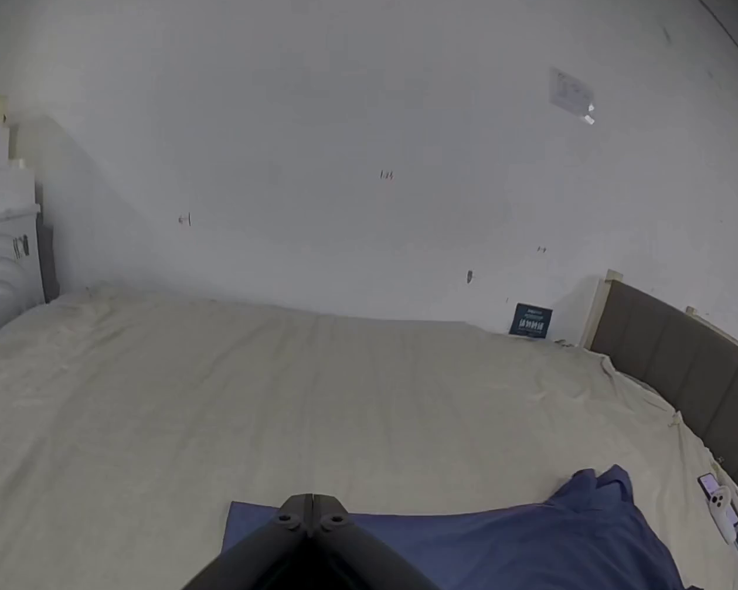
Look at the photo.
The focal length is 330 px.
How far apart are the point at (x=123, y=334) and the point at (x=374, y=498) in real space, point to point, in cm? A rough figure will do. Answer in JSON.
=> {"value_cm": 69}
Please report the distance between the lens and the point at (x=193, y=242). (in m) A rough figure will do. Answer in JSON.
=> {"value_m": 1.01}
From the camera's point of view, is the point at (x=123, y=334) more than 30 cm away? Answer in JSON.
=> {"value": true}
